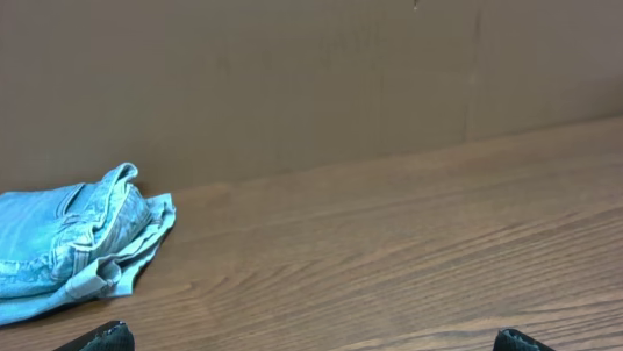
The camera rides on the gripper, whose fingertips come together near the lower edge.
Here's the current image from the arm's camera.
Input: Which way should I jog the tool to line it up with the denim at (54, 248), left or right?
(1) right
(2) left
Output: (2)
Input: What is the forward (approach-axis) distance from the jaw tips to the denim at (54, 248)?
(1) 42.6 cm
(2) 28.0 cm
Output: (2)
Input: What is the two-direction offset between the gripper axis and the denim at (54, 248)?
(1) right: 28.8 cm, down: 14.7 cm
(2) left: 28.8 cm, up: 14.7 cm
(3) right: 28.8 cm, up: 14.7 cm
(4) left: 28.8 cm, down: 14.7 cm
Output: (4)
